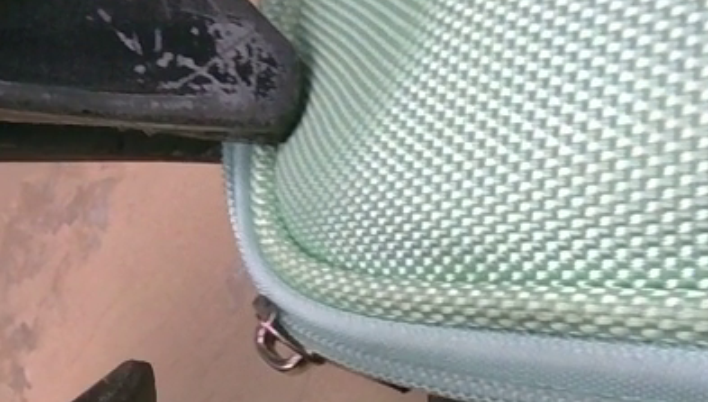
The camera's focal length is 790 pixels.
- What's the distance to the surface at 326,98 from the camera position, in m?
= 0.115
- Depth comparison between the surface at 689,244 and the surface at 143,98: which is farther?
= surface at 143,98
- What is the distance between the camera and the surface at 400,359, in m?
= 0.096
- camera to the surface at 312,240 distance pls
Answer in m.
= 0.109
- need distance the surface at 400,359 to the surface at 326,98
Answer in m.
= 0.040
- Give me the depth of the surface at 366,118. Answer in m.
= 0.104
